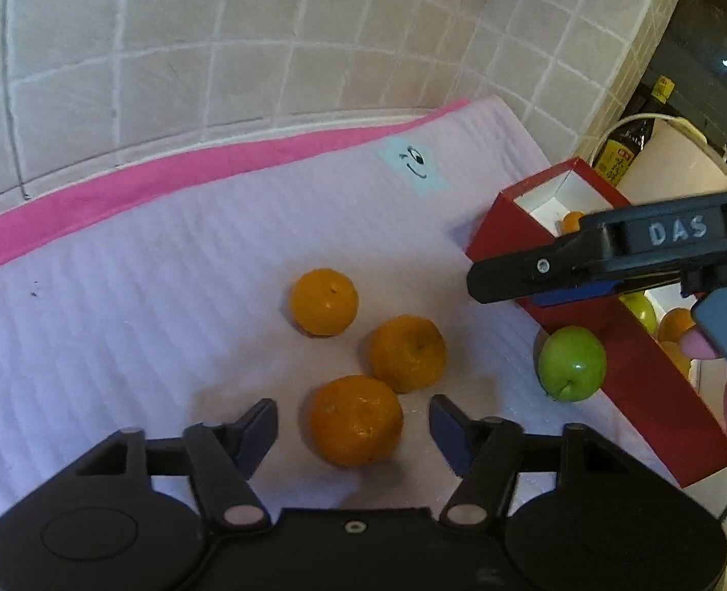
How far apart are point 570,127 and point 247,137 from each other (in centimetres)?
37.9

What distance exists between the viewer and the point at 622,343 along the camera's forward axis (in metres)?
0.23

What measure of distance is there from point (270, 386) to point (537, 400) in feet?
0.55

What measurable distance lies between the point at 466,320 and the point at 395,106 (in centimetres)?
30.3

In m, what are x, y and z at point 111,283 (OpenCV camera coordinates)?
(-0.138, -0.008, 0.177)

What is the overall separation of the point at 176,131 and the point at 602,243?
28.2 cm

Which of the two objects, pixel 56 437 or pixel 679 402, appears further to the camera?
pixel 679 402

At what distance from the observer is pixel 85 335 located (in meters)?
0.15

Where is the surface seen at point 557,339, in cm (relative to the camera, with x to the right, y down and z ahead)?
(12.6, 2.7, 22.5)

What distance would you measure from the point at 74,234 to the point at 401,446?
0.23 meters

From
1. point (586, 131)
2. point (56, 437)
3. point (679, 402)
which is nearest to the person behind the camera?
point (56, 437)

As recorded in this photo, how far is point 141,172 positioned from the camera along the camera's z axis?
222 millimetres

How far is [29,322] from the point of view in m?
0.14

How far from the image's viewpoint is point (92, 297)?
0.17 m

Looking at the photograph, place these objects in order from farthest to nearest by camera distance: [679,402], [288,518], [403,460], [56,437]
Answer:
[679,402], [403,460], [56,437], [288,518]

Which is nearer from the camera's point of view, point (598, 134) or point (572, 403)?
point (572, 403)

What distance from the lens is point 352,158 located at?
0.34 metres

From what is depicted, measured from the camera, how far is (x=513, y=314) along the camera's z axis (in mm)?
275

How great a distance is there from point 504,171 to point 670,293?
0.840ft

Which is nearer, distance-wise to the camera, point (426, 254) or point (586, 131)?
point (426, 254)

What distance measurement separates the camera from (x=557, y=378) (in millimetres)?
214

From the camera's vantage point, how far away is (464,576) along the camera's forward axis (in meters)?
0.04

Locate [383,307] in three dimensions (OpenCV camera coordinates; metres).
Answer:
(0.012, 0.007, 0.234)
